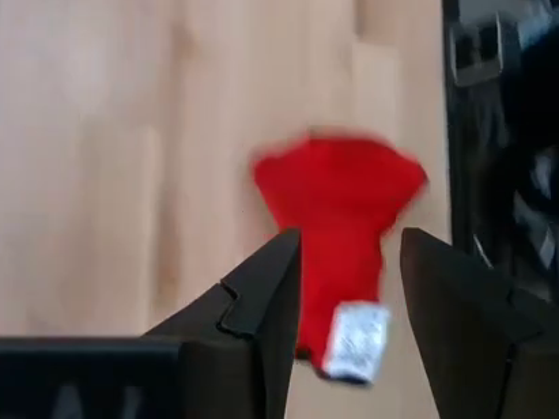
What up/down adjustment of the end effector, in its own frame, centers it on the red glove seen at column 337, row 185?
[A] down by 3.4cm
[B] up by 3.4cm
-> A
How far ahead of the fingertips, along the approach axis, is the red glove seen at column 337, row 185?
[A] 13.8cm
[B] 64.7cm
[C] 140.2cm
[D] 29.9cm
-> A
